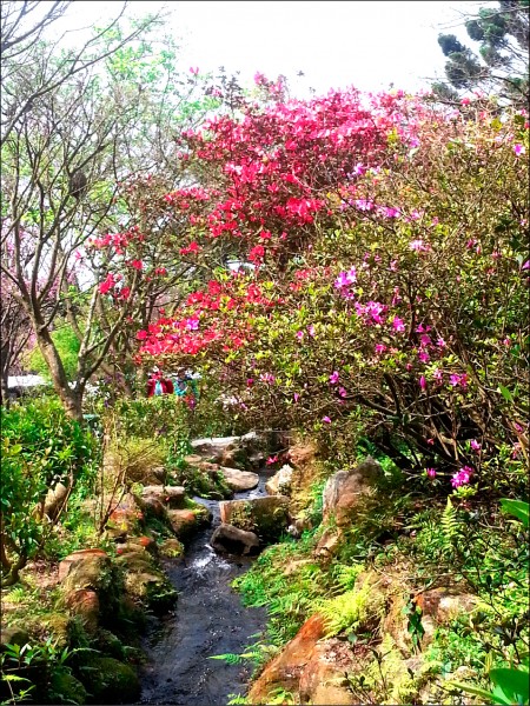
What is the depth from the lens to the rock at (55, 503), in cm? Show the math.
Opposite edges: (63, 483), (45, 515)
Actual span across the line of sight ≈ 38.1 cm
Span in the image = √((63 − 45)² + (515 − 483)²) = 37 px
Focal length ≈ 610 px
Depth = focal length × actual span / span in the image = 610 × 38.1 / 37 = 628.1 cm
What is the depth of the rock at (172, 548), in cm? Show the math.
Opposite edges: (158, 548), (184, 548)
Actual span across the line of sight ≈ 33.6 cm
Span in the image = 184 − 158 = 26 px
Depth = focal length × actual span / span in the image = 610 × 33.6 / 26 = 788.3 cm
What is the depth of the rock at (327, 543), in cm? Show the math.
Opposite edges: (336, 529), (322, 558)
Actual span across the line of sight ≈ 32.1 cm
Span in the image = √((336 − 322)² + (558 − 529)²) = 32 px
Depth = focal length × actual span / span in the image = 610 × 32.1 / 32 = 611.9 cm
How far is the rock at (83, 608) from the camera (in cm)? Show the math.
Opposite edges: (89, 588), (89, 633)
Actual span across the line of sight ≈ 37.5 cm
Span in the image = 633 − 588 = 45 px
Depth = focal length × actual span / span in the image = 610 × 37.5 / 45 = 508.3 cm
